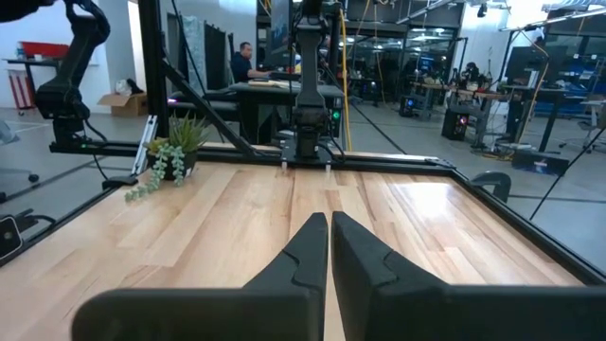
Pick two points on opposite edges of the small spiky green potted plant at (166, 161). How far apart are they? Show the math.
Physical span ≈ 8.9 cm
Opposite edges: (148, 152), (189, 172)
Span in pixels = √((189 - 148)² + (172 - 152)²) = 46 px
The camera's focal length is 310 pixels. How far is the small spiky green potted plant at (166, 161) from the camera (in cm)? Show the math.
Distance = focal length · physical span / span in pixels = 310 · 8.9 / 46 = 60.0 cm
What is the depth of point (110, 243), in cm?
41.5
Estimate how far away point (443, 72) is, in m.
5.57
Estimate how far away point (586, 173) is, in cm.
381.0
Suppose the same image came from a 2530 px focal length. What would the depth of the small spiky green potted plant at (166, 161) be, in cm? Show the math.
Distance = focal length · physical span / span in pixels = 2530 · 8.9 / 46 = 489.5 cm
